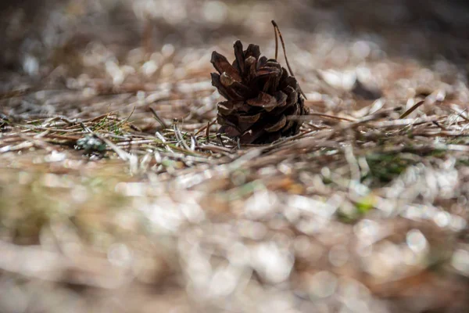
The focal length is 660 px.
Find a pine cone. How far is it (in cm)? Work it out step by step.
Location: (255, 97)
Edges: (215, 51), (282, 135)
Size in pixels = √((282 − 215)² + (135 − 51)²) = 107 px
Physical size ≈ 5.0 cm
Distance from the camera = focal length × physical size ÷ size in pixels = 660 × 5.0 ÷ 107 = 30.8 cm
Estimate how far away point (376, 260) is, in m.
0.222
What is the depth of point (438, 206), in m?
0.245
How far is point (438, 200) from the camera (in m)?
0.247
